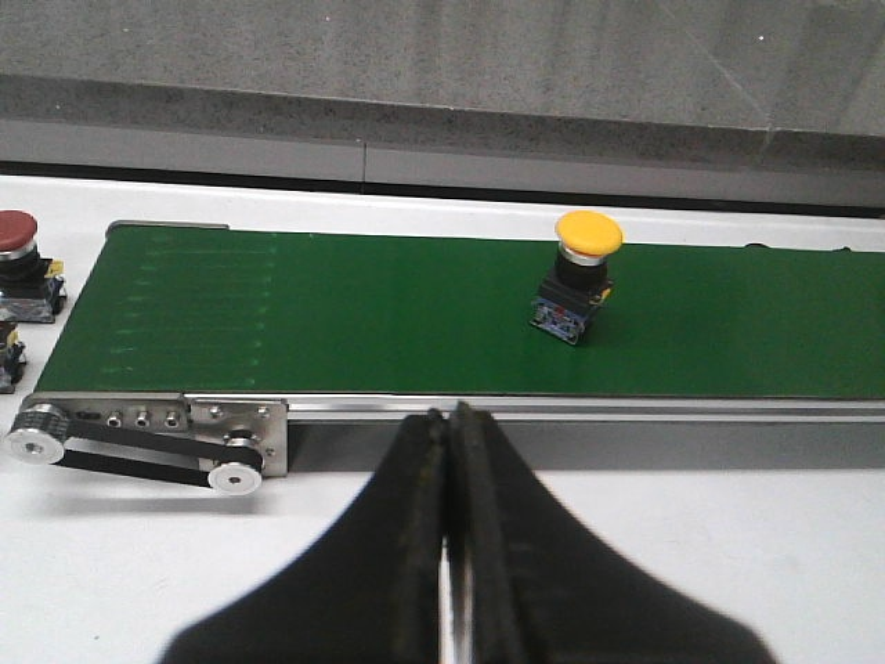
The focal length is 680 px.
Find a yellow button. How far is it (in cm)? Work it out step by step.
Location: (591, 234)
Endpoints: (557, 233), (621, 233)
Apparent size = 621 − 557 = 64 px
Actual size ≈ 3.6 cm
Distance = focal length × actual size ÷ apparent size = 680 × 3.6 ÷ 64 = 38.2 cm
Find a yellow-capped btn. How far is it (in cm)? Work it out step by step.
Location: (575, 287)
Endpoints: (559, 338), (597, 211)
Apparent size = √((597 − 559)² + (338 − 211)²) = 133 px
Actual size ≈ 8.1 cm
Distance = focal length × actual size ÷ apparent size = 680 × 8.1 ÷ 133 = 41.4 cm
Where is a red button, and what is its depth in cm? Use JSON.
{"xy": [17, 224], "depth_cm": 44.0}
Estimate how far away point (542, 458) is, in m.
0.439
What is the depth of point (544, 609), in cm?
6.2
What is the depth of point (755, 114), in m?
0.642
